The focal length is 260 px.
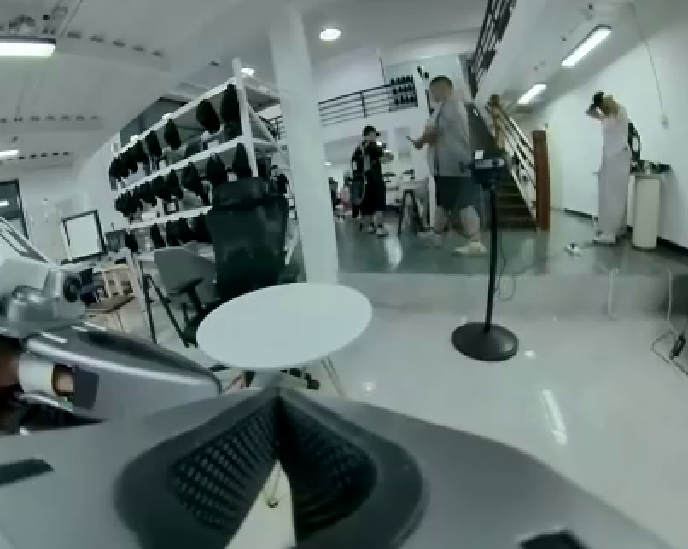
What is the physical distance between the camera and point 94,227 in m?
1.610

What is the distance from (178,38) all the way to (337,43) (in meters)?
5.182

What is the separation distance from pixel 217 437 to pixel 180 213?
7.263 ft

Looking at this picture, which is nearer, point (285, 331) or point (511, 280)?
point (285, 331)

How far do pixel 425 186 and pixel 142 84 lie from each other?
3799 mm

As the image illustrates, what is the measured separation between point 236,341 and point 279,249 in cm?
85.5

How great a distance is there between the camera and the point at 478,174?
1.259m

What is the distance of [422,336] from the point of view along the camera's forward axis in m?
1.701

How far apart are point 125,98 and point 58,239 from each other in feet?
9.683

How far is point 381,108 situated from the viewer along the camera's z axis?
21.786 feet

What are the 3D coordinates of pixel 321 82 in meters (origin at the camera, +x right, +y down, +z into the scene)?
(-0.421, -5.632, 6.488)

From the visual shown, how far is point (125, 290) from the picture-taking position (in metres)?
2.433

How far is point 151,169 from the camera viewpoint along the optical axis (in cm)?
182.9

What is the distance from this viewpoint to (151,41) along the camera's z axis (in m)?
1.471

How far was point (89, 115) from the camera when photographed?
83.15 inches

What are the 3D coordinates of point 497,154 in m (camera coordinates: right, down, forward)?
(0.788, -0.579, 1.172)

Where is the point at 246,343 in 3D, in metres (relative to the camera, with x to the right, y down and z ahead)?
(-0.222, 0.165, 0.563)

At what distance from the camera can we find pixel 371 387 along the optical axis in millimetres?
1290

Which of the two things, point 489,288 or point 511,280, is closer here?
point 489,288

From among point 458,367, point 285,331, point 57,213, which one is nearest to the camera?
point 285,331

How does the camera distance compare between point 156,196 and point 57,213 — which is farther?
point 57,213

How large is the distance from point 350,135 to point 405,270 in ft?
18.735

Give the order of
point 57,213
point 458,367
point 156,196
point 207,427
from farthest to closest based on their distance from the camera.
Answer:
point 57,213 → point 156,196 → point 458,367 → point 207,427
